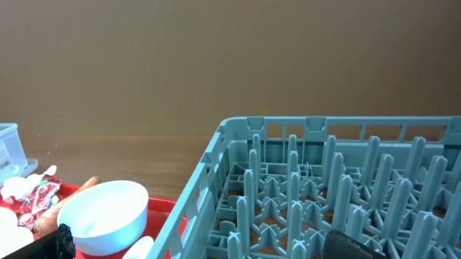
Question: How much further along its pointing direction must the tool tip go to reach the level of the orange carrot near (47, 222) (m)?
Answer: 0.211m ahead.

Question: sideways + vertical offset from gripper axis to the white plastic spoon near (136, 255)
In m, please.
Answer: Move the gripper 0.075m to the left and 0.182m down.

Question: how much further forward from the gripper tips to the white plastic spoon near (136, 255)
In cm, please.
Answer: 16.3cm or so.

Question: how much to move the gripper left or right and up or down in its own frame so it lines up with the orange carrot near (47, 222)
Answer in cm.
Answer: The sideways and vertical offset from the gripper's axis to the orange carrot near (47, 222) is 20.8cm to the left and 17.5cm down.

